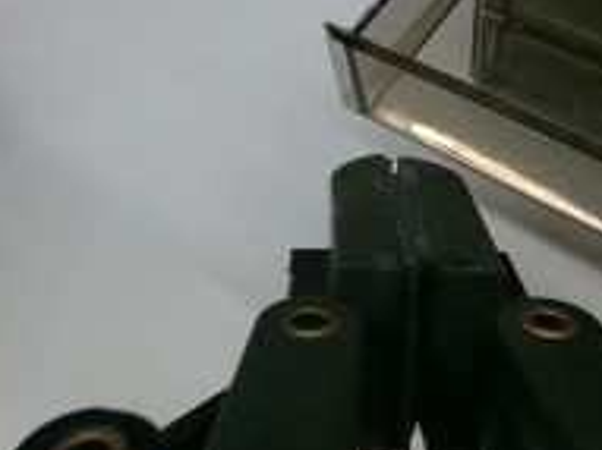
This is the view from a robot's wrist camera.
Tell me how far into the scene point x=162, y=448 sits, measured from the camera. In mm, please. 62 mm.
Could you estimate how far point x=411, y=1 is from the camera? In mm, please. 154 mm.
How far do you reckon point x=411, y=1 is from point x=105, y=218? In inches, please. 5.6 in.
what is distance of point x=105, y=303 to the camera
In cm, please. 23.2 cm.
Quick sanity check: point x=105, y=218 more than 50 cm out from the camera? Nope.
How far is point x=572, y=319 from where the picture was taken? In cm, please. 7.1 cm.
